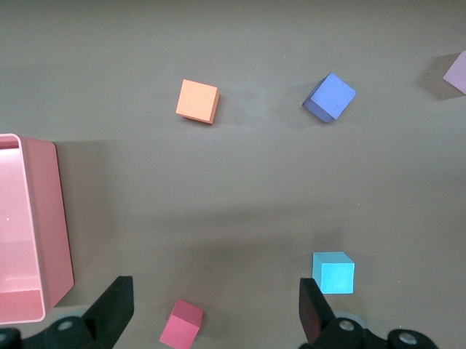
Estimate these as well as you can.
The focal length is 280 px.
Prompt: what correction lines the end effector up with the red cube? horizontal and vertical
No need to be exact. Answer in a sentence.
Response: Translate 9 centimetres left and 24 centimetres down.

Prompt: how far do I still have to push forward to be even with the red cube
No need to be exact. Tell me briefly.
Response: About 34 centimetres along the axis.

